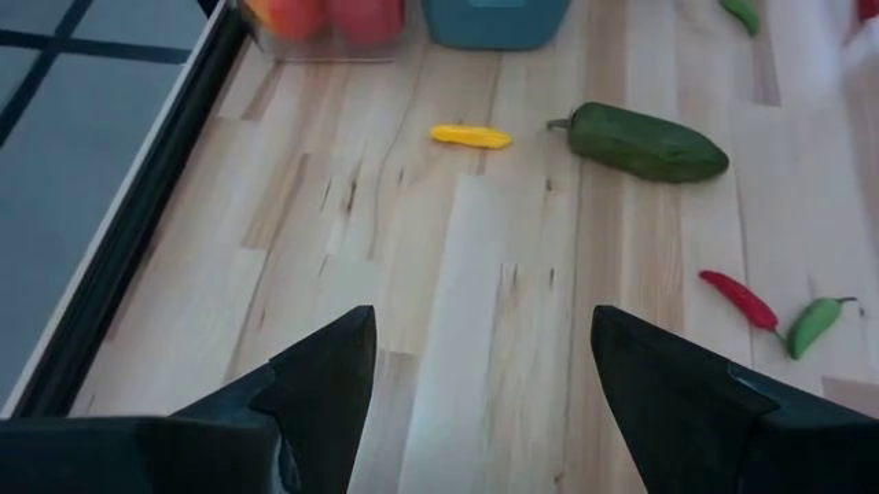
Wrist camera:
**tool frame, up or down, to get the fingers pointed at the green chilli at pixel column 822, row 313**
Down

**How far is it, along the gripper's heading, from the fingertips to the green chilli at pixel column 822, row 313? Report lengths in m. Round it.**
Around 0.17 metres

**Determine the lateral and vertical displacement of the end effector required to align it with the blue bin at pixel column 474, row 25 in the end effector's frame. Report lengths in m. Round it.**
Right 0.01 metres, up 0.11 metres

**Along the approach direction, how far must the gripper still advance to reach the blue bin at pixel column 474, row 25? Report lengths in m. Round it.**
Around 0.32 metres

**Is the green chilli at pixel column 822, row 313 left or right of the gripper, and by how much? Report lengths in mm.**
Right 242 millimetres

